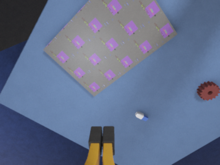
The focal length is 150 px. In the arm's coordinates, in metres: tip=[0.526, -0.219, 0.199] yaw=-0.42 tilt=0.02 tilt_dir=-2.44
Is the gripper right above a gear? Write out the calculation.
Gear: pixel (208, 90)
Going straight down, the gripper lands at: (110, 50)
Offset right in the picture ≈ 0.249 m
Offset up in the picture ≈ -0.111 m
Picture right, in the arm's axes = (cos(yaw), sin(yaw)) = (cos(-0.42), sin(-0.42)) = (0.913, -0.408)
Picture up, in the arm's axes = (-sin(yaw), cos(yaw)) = (0.408, 0.913)
Move = offset right * picture right + offset up * picture up = 0.249 * (0.913, -0.408) + (-0.111) * (0.408, 0.913) = (0.182, -0.203) m
Target = tip + move = (0.526, -0.219) + (0.182, -0.203) = (0.708, -0.422) m
Distance to move = sqrt(0.182^2 + (-0.203)^2) = 0.273 m
Lined up (within 0.02 m)? 0.273 >= 0.02, so no
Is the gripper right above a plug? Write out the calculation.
Plug: pixel (141, 116)
Going straight down, the gripper lands at: (110, 50)
Offset right in the picture ≈ 0.086 m
Offset up in the picture ≈ -0.199 m
Picture right, in the arm's axes = (cos(yaw), sin(yaw)) = (cos(-0.42), sin(-0.42)) = (0.913, -0.408)
Picture up, in the arm's axes = (-sin(yaw), cos(yaw)) = (0.408, 0.913)
Move = offset right * picture right + offset up * picture up = 0.086 * (0.913, -0.408) + (-0.199) * (0.408, 0.913) = (-0.003, -0.217) m
Target = tip + move = (0.526, -0.219) + (-0.003, -0.217) = (0.523, -0.436) m
Distance to move = sqrt((-0.003)^2 + (-0.217)^2) = 0.217 m
Lined up (within 0.02 m)? 0.217 >= 0.02, so no
